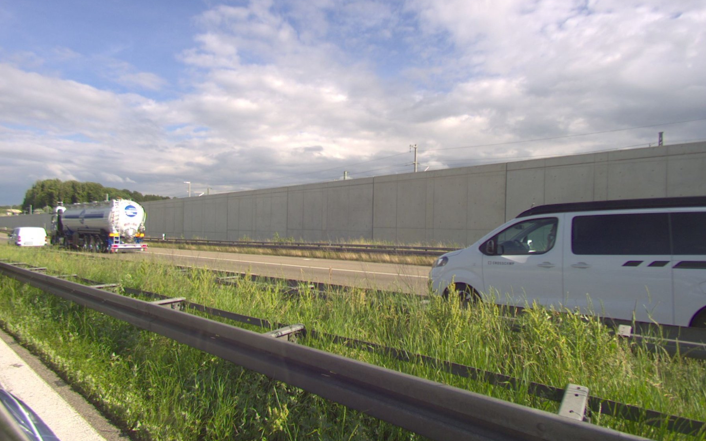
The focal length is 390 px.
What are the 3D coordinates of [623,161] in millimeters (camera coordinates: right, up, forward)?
(13745, 2902, 20497)

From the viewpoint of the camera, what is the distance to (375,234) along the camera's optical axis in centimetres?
3026

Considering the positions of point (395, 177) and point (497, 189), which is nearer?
point (497, 189)

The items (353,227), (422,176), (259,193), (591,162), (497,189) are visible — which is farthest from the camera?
(259,193)

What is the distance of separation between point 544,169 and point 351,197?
46.9 ft

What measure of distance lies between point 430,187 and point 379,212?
4.51 m

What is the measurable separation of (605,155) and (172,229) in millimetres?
47860

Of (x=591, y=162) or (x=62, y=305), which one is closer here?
(x=62, y=305)

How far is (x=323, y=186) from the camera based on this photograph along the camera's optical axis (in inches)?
1335

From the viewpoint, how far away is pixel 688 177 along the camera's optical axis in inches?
745

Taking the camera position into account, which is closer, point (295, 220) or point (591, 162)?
point (591, 162)

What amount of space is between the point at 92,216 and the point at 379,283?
2657 cm

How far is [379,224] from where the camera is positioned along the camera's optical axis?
30.0 meters

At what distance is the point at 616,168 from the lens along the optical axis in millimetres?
20693

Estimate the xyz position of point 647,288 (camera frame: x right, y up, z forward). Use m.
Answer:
(3.70, -0.84, 5.07)

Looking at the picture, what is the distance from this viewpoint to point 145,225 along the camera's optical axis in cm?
2655

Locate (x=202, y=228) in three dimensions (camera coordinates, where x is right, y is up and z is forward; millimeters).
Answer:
(-17967, -979, 46375)

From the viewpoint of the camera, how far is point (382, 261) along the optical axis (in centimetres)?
2187

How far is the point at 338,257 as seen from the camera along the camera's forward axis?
2436 cm

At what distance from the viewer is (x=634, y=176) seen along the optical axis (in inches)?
796

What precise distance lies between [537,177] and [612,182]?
11.9ft

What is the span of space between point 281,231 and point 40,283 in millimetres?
30477

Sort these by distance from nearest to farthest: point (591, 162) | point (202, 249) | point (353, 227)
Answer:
1. point (591, 162)
2. point (353, 227)
3. point (202, 249)
